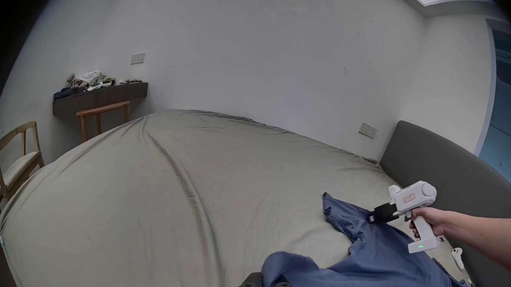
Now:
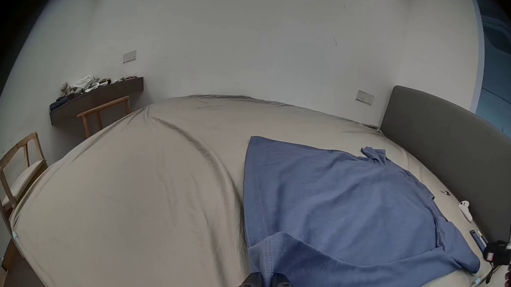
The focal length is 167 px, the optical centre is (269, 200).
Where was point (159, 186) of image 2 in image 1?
[137, 235]
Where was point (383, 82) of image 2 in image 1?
[388, 116]
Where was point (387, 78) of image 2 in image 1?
[392, 113]
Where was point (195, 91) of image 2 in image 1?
[197, 105]
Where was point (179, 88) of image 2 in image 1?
[181, 100]
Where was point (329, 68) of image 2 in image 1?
[336, 98]
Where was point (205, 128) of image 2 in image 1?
[197, 157]
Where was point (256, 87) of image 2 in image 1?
[259, 110]
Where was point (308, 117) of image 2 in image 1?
[308, 150]
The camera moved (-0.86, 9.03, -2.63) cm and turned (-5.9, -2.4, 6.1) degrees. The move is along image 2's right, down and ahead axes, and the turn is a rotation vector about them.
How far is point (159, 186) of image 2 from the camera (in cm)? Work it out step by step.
In image 1: (137, 235)
Lens distortion: too large to triangulate
Estimated depth ≈ 28.4 cm
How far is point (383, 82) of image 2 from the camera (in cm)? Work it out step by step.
In image 1: (388, 116)
Lens distortion: too large to triangulate
Estimated depth ≈ 102.3 cm
